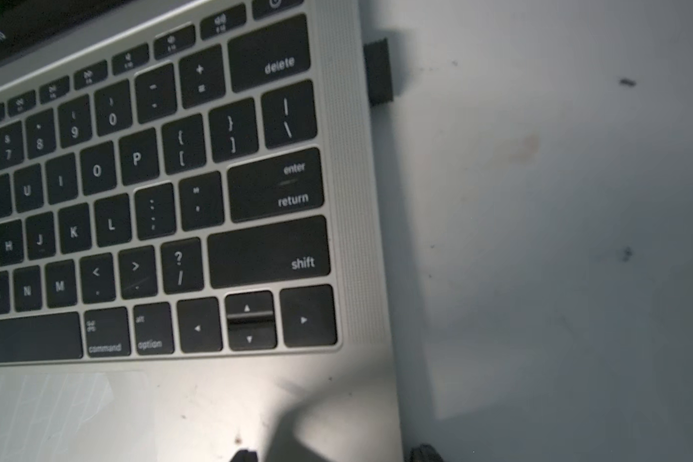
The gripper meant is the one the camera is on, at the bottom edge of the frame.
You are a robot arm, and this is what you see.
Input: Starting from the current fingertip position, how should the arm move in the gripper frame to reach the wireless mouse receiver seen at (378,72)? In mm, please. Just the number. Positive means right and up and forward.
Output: [+14, +93, +44]
